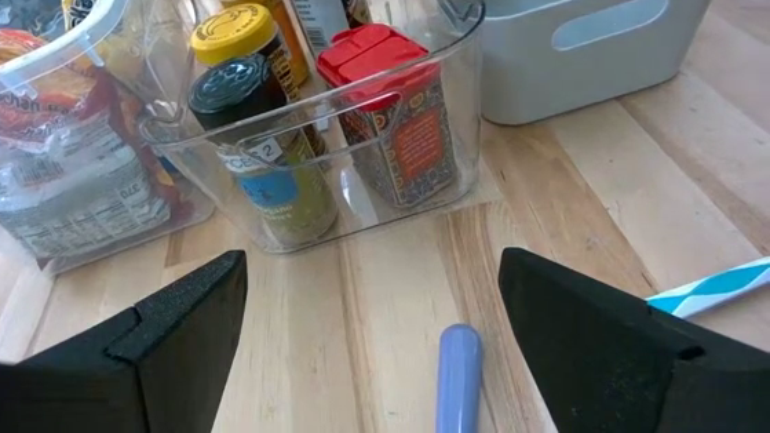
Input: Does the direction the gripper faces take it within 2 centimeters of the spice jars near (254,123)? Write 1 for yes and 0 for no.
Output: 0
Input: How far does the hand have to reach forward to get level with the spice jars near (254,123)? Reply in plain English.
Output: 8.9 centimeters ahead.
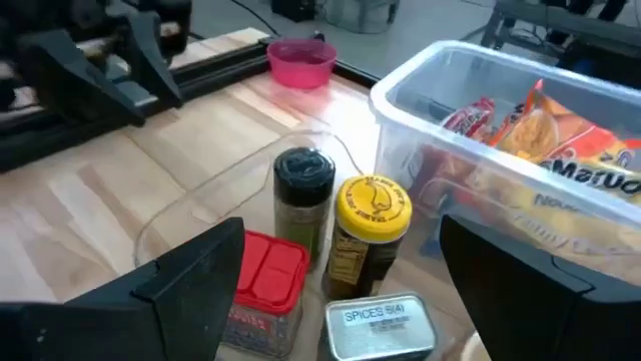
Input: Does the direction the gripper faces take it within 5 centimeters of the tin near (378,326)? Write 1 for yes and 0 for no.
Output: 0
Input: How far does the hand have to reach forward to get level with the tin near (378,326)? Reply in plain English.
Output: 4.8 centimeters ahead.
